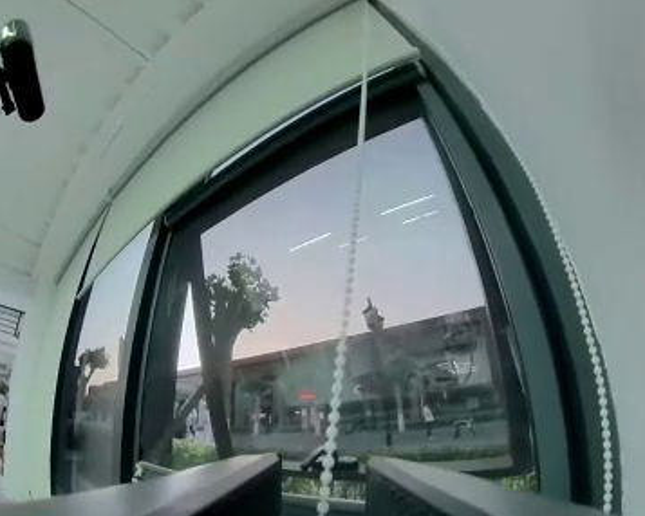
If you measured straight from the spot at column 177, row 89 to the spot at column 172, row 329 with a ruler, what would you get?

It's about 1162 mm.

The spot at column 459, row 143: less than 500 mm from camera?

yes

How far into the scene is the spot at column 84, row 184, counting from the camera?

1566 mm.

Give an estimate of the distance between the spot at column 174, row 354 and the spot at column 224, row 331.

That's roughly 207 mm.

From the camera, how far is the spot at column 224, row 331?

Around 560 mm.

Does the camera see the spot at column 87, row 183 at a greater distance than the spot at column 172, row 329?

yes

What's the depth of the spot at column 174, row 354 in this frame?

Approximately 629 mm.

